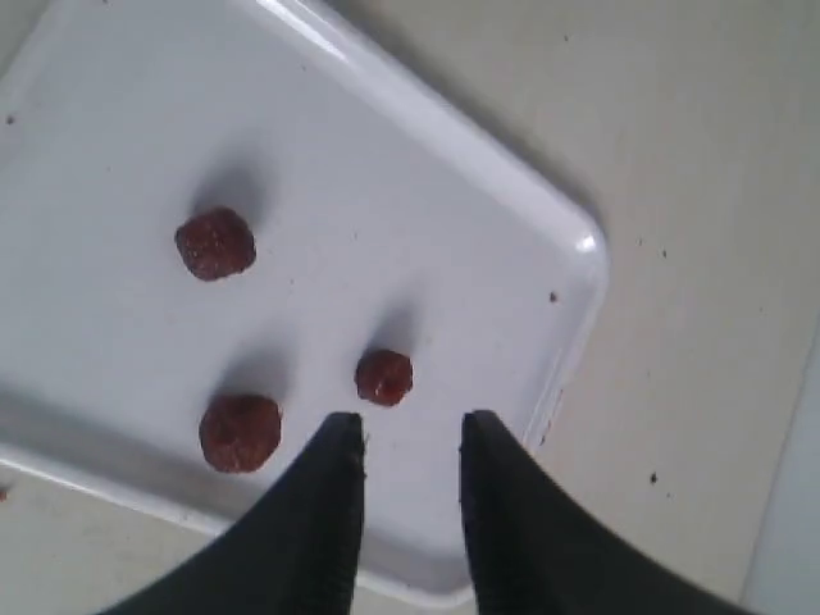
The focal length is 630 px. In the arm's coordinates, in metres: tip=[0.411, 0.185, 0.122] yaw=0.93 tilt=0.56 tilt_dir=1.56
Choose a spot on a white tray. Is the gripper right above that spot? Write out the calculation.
White tray: at (408, 237)
Going straight down, the gripper lands at: (242, 353)
Offset right in the image ≈ 0.072 m
Offset up in the image ≈ 0.047 m
Image right, in the arm's axes = (cos(yaw), sin(yaw)) = (cos(0.93), sin(0.93)) = (0.598, 0.802)
Image up, in the arm's axes = (-sin(yaw), cos(yaw)) = (-0.802, 0.598)
Move = offset right × image right + offset up × image up = 0.072 × (0.598, 0.802) + 0.047 × (-0.802, 0.598) = (0.005, 0.086) m
Target = tip + move = (0.411, 0.185) + (0.005, 0.086) = (0.416, 0.271) m
Distance to move = √(0.005² + 0.086²) = 0.086 m
Lined up (within 0.02 m)? 0.086 ≥ 0.02, so no
